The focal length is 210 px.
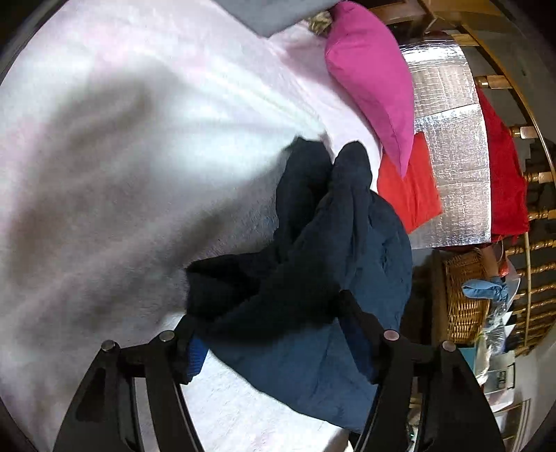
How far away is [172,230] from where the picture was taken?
9.8 cm

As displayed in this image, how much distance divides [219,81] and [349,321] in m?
0.18

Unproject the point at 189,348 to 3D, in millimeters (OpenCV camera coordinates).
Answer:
(-34, 43, 70)

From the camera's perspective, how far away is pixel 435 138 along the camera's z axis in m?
0.65

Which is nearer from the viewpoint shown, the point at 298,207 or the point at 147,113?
the point at 147,113

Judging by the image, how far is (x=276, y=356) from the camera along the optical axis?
9.3 centimetres

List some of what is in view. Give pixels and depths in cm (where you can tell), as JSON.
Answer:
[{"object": "red folded cloth", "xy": [410, 188], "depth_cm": 71.7}, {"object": "pink pillow", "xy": [375, 80], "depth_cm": 24.7}, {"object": "wicker basket", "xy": [462, 296]}, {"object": "silver foil mat", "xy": [452, 146]}, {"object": "white fluffy blanket", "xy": [122, 174], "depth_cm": 7.8}, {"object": "large dark navy garment", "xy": [323, 278], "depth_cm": 11.3}]

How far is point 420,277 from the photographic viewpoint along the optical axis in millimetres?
1058

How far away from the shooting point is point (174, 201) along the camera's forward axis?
10.0 cm

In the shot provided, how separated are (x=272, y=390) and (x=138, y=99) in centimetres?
17.9

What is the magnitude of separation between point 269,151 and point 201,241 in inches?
3.89

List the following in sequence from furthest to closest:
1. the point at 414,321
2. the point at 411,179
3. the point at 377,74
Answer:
1. the point at 414,321
2. the point at 411,179
3. the point at 377,74

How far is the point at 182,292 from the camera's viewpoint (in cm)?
9.9

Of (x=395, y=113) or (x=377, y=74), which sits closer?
(x=377, y=74)

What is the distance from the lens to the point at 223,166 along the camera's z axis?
5.05 inches

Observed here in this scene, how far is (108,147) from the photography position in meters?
0.07

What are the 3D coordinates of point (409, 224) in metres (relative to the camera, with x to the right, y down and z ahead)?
(0.559, -0.058, 0.785)

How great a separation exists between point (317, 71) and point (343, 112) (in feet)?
0.33
